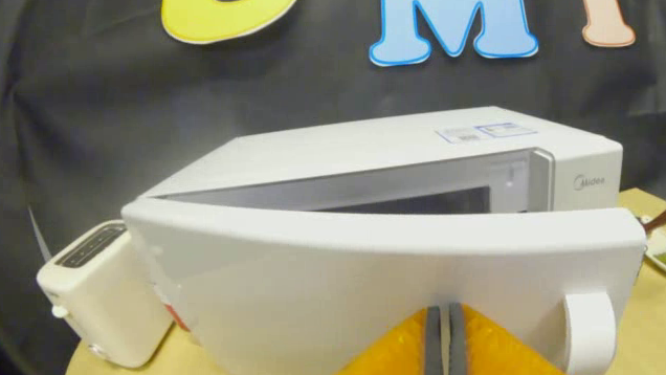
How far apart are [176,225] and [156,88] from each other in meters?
0.524

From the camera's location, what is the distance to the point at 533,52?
54.3cm

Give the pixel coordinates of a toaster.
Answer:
(97, 292)

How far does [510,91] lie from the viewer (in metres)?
0.567

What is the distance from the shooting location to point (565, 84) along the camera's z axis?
550 mm

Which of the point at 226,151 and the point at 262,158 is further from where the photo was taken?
the point at 226,151

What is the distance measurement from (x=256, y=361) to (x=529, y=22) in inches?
30.71

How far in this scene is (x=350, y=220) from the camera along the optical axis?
0.160 meters

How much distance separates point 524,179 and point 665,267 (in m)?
0.364

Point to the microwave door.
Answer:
(377, 278)

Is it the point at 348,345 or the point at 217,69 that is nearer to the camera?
the point at 348,345

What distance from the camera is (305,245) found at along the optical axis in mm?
155

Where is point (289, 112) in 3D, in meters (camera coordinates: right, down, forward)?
(-0.084, -0.151, 0.600)

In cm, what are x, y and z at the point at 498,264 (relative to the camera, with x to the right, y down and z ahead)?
(6.7, 3.8, 12.4)

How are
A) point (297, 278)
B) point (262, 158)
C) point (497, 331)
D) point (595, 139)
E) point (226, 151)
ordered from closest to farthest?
point (497, 331)
point (297, 278)
point (595, 139)
point (262, 158)
point (226, 151)

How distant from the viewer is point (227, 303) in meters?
0.204

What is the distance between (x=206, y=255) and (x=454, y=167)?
0.187 m

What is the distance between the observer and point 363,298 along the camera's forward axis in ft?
0.517

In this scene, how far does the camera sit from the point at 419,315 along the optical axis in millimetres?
139
